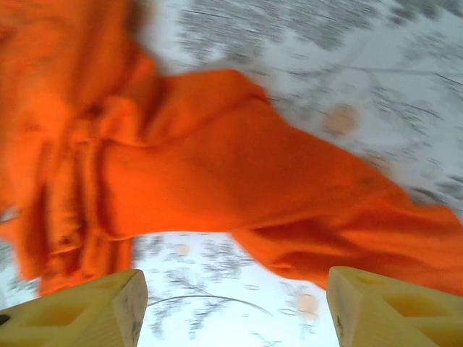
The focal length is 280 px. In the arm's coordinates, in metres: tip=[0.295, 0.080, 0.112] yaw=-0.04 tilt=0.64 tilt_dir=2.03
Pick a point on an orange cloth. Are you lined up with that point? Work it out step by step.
Orange cloth: pixel (118, 152)
Going straight down, the gripper lands at: (278, 248)
Gap right in the picture: about -0.099 m
Gap up in the picture: about 0.060 m
Picture right, in the arm's axes = (cos(yaw), sin(yaw)) = (cos(-0.04), sin(-0.04)) = (0.999, -0.040)
Picture up, in the arm's axes = (-sin(yaw), cos(yaw)) = (0.040, 0.999)
Move = gap right * picture right + gap up * picture up = -0.099 * (0.999, -0.040) + 0.060 * (0.040, 0.999) = (-0.097, 0.064) m
New position = tip + move = (0.295, 0.080) + (-0.097, 0.064) = (0.198, 0.144) m
Length of the move = sqrt((-0.097)^2 + 0.064^2) = 0.116 m
Lined up (within 0.02 m)? 0.116 >= 0.02, so no
